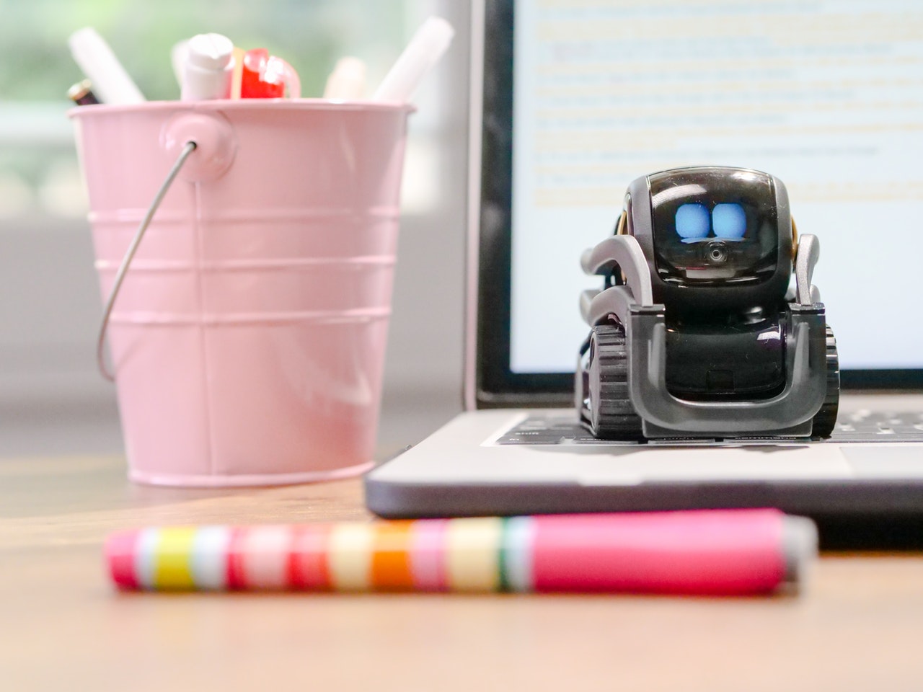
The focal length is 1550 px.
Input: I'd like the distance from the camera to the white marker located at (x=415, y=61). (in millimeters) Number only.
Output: 464
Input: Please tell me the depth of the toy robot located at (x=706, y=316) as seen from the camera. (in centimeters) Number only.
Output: 38.7
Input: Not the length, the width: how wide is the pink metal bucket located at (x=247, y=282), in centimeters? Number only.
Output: 10.9
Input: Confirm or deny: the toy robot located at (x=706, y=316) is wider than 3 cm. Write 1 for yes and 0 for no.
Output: 1
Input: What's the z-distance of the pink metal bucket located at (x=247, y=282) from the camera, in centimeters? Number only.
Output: 43.8
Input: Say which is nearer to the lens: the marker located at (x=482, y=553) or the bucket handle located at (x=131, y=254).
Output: marker
